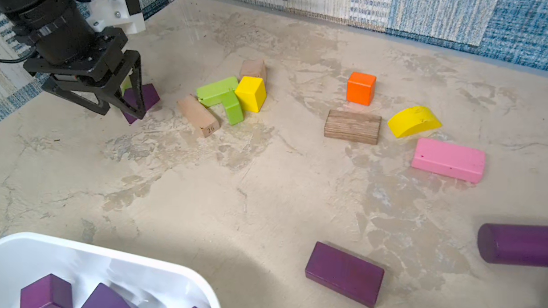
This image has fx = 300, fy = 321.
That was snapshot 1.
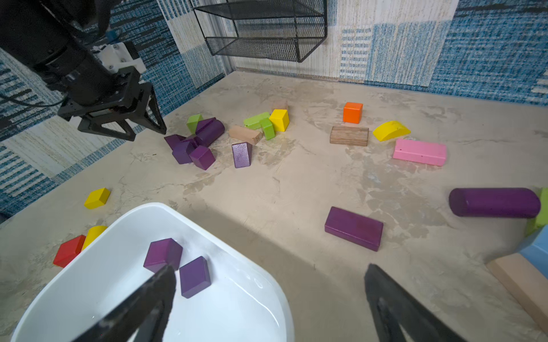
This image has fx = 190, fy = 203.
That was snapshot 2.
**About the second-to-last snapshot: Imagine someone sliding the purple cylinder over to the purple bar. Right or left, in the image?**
left

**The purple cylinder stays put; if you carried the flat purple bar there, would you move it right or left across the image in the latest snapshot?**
right

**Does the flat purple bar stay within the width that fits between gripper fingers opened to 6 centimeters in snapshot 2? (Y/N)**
Y

